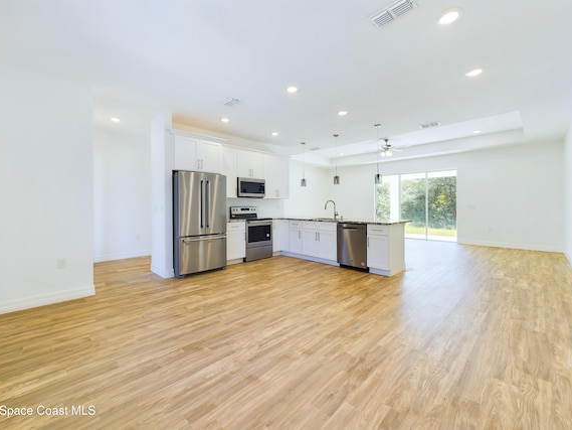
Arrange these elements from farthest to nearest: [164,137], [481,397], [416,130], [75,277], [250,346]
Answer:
[416,130] > [164,137] > [75,277] > [250,346] > [481,397]

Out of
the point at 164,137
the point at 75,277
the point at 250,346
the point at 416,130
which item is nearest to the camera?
the point at 250,346

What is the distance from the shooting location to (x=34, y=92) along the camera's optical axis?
3133mm

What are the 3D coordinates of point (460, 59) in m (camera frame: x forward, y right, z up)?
(2.89, 1.94, 1.72)

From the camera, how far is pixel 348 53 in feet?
9.05

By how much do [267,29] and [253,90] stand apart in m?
1.29

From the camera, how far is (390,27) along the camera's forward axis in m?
2.34

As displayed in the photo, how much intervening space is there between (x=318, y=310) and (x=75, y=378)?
228cm

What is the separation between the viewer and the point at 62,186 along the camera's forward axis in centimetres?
333

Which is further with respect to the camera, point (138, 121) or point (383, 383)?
point (138, 121)

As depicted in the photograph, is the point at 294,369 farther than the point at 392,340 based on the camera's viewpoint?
No

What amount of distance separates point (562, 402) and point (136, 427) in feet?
8.57

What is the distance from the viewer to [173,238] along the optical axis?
4.49 metres

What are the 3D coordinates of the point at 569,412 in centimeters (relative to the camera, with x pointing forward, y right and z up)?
(159, 171, -119)

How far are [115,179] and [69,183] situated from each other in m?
2.56

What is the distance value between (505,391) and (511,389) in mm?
61

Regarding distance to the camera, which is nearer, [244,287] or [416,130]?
[244,287]

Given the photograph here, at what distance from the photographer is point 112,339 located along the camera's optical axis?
2.37 m

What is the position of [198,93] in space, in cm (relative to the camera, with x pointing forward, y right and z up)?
(368, -127, 176)

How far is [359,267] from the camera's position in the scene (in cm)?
491

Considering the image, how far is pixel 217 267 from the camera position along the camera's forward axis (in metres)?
4.88

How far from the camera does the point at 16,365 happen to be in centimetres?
198

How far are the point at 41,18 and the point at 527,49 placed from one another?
184 inches
